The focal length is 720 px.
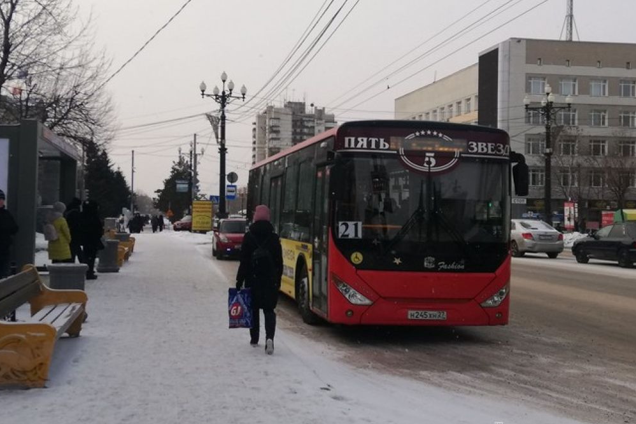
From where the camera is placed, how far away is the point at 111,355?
8.16 metres

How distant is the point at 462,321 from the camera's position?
381 inches

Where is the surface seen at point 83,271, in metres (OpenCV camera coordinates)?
(-3.73, 0.94, 11.39)

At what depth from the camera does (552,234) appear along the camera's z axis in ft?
103

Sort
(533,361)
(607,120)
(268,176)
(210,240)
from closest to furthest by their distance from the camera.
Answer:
1. (533,361)
2. (268,176)
3. (210,240)
4. (607,120)

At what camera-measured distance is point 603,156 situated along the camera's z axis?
210 ft

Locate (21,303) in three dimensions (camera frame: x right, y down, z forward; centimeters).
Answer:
(-350, 108, 848)

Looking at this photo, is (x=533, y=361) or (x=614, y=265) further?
(x=614, y=265)

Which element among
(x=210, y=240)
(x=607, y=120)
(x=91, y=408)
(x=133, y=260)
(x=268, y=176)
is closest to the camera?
(x=91, y=408)

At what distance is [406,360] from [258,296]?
77.6 inches

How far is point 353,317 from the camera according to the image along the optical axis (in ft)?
31.3

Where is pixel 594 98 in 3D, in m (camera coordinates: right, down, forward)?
(28.24, -11.62, 74.30)

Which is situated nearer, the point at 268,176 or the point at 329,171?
the point at 329,171

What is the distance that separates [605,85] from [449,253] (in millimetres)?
71611

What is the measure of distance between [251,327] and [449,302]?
2.69 m

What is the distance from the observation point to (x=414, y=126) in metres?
9.81

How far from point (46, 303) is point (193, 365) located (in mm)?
2967

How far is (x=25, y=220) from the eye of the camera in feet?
39.3

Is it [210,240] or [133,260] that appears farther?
[210,240]

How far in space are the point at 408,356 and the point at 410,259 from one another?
130 cm

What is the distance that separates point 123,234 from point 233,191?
14.7 meters

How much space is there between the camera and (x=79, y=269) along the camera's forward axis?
11.4m

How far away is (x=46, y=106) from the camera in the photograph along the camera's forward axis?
24739mm
